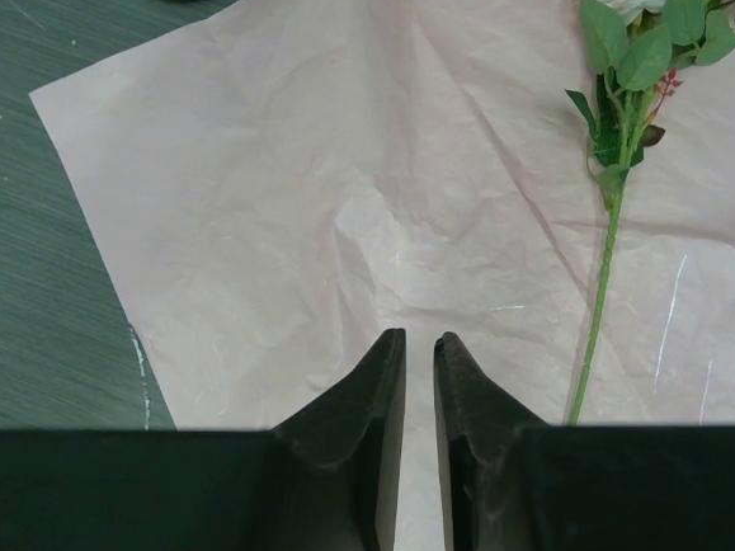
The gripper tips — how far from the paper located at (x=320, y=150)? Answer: 0.256 meters.
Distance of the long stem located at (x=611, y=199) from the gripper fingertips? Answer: 0.251 meters.
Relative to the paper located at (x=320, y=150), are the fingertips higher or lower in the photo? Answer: Lower.
